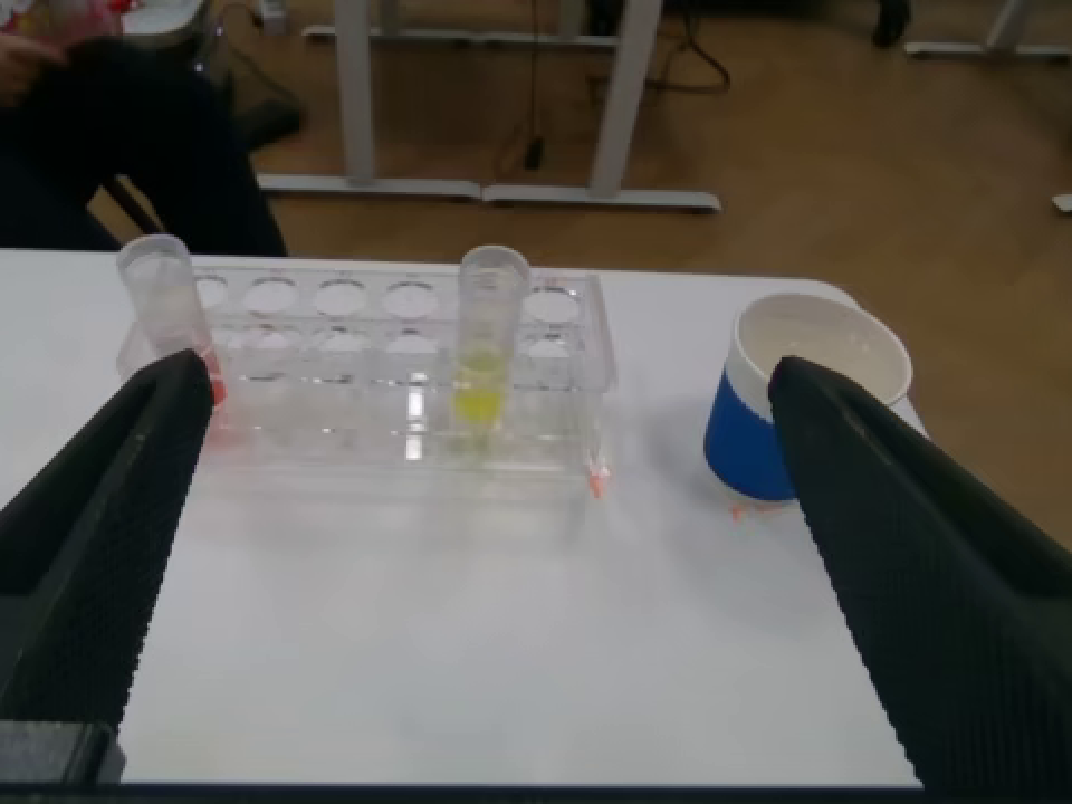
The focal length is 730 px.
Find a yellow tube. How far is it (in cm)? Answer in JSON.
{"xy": [487, 345], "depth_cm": 33.5}
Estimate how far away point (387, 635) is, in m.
0.331
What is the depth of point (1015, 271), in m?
1.659
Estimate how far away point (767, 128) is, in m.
2.077
